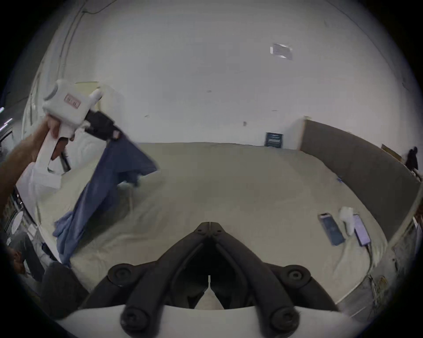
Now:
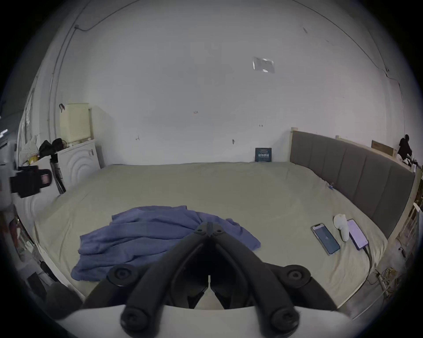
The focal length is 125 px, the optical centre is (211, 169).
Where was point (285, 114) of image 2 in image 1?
[299, 102]
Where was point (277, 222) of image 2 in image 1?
[285, 207]
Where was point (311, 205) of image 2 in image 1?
[319, 194]
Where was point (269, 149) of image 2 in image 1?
[281, 135]
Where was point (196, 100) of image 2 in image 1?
[209, 79]
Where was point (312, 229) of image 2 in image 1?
[319, 217]
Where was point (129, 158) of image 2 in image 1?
[137, 135]
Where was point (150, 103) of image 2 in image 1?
[162, 80]
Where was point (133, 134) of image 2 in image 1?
[143, 111]
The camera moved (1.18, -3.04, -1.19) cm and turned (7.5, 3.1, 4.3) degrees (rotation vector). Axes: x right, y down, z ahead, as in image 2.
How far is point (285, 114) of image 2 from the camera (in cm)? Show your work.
Same point in image 1: (299, 102)
Lens distortion: too large to triangulate
Depth by eye: about 103.0 cm
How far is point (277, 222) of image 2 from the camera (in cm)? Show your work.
Same point in image 1: (285, 207)
Lens distortion: too large to triangulate
Depth by eye: about 40.0 cm
